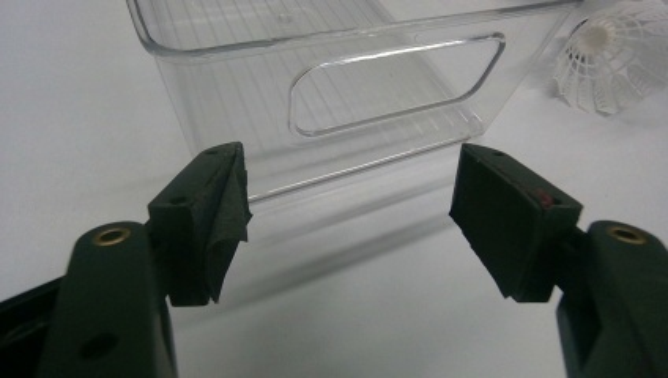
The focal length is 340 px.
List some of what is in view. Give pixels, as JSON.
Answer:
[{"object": "clear plastic bin", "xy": [339, 87]}]

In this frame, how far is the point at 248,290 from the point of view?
0.423ft

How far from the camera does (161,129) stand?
0.164 metres

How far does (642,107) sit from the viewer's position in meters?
0.227

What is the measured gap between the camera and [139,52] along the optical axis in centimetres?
19.3

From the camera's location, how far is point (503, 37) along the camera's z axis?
4.87 inches

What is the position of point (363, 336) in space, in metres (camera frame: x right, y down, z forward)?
(0.011, 0.054, 0.125)

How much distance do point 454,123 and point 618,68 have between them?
0.136 m

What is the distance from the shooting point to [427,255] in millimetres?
147

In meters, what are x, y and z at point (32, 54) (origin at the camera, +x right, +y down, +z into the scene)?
(-0.161, -0.072, 0.182)

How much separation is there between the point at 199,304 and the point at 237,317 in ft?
0.157

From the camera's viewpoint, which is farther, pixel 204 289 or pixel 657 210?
pixel 657 210

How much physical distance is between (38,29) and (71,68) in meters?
0.042

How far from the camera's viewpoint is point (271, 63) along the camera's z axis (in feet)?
0.296

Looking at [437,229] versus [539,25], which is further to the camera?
[437,229]

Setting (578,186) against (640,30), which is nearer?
(578,186)

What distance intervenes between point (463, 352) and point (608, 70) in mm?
218

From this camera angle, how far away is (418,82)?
0.688 feet
